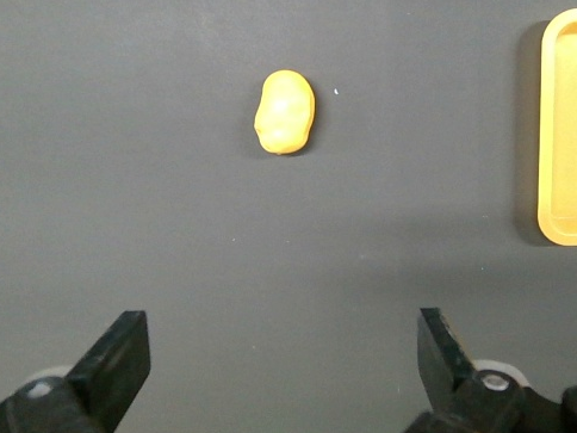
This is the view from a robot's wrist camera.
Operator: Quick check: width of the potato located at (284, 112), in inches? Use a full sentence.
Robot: The potato located at (284, 112) measures 2.5 in across.
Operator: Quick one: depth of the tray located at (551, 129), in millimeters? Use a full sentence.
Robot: The estimated depth of the tray located at (551, 129) from the camera is 508 mm.
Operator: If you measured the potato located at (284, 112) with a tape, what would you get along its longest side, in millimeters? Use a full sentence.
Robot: The longest visible dimension of the potato located at (284, 112) is 94 mm.
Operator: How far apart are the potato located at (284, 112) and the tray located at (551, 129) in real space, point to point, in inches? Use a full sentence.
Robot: The potato located at (284, 112) and the tray located at (551, 129) sit about 11.6 in from each other.
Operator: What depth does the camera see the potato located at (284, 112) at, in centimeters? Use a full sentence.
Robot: The distance between the lens and the potato located at (284, 112) is 50.6 cm.
